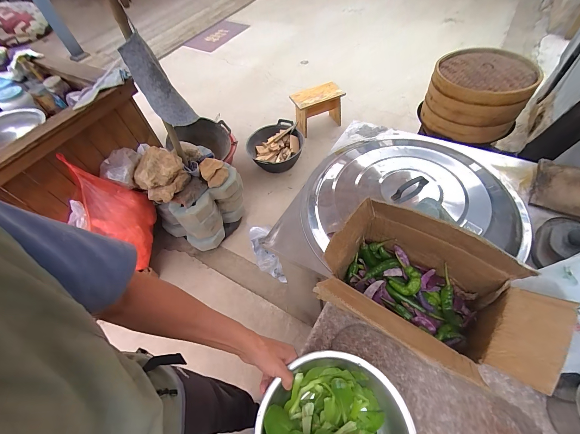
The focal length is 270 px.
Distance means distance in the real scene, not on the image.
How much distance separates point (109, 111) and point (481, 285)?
1463mm

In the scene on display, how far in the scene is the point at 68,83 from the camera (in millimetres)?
1417

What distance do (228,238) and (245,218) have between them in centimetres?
15.8

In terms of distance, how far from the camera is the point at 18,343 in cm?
18.6

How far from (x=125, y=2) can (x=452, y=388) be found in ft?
4.840

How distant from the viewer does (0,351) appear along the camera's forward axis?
0.176 metres

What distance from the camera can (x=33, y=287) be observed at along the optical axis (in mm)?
205

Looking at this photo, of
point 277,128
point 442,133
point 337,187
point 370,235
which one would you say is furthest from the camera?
point 277,128

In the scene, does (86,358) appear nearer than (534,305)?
Yes

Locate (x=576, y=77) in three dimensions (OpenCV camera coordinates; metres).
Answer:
(1.431, -0.698, 1.339)

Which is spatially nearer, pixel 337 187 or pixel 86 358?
pixel 86 358

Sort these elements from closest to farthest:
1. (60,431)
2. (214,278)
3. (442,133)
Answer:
(60,431)
(442,133)
(214,278)

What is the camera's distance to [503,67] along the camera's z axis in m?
0.928

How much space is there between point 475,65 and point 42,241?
4.045ft

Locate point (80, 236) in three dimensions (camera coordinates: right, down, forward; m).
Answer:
(-0.214, 0.020, 0.274)

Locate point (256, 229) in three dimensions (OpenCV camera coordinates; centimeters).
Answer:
(-13.0, 4.8, 104.8)

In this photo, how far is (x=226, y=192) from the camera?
137.0cm

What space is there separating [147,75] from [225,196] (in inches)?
24.08

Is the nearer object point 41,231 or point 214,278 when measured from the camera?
point 41,231

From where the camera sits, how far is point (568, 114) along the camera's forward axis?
2.740ft

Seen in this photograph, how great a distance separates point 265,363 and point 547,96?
1982 millimetres

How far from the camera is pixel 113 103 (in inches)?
46.63

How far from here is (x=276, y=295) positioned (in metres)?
1.379
